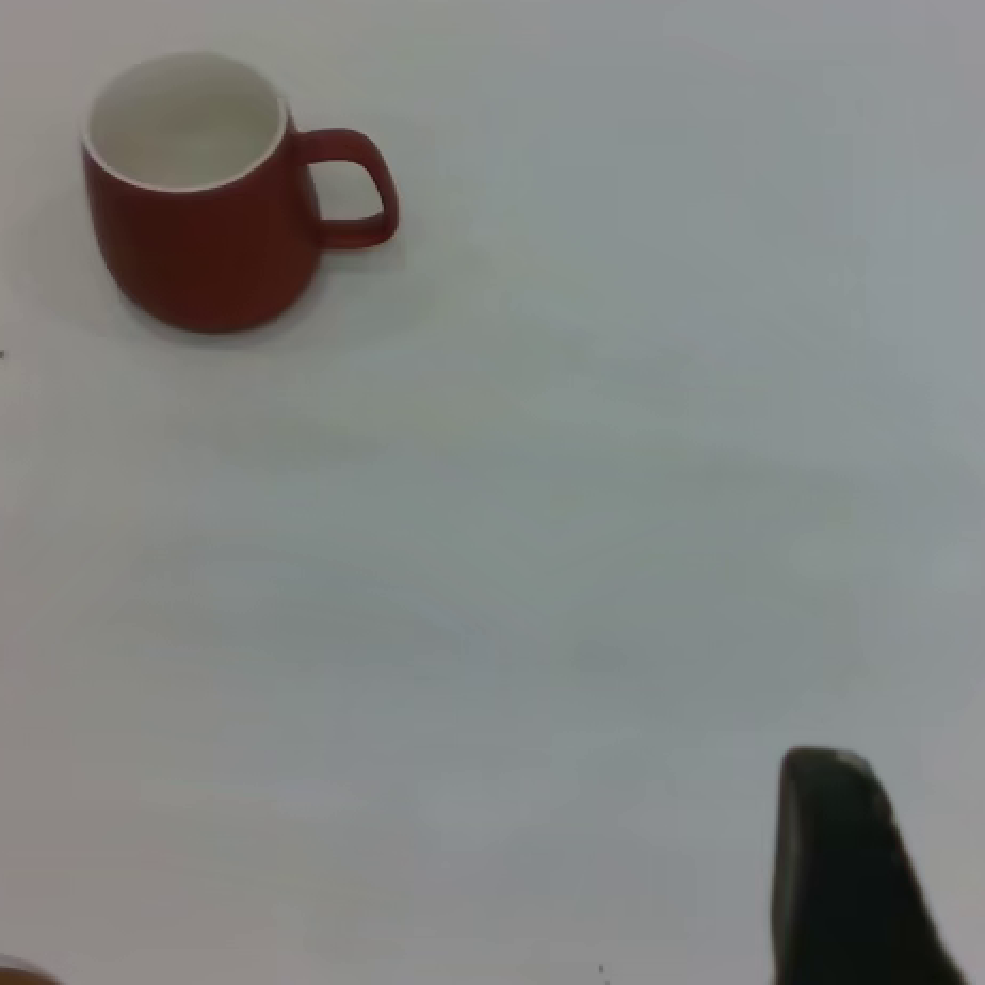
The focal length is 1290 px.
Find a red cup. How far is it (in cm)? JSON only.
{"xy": [212, 233], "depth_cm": 48.8}
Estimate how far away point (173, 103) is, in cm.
52.4
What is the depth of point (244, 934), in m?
0.433
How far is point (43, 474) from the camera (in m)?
0.516
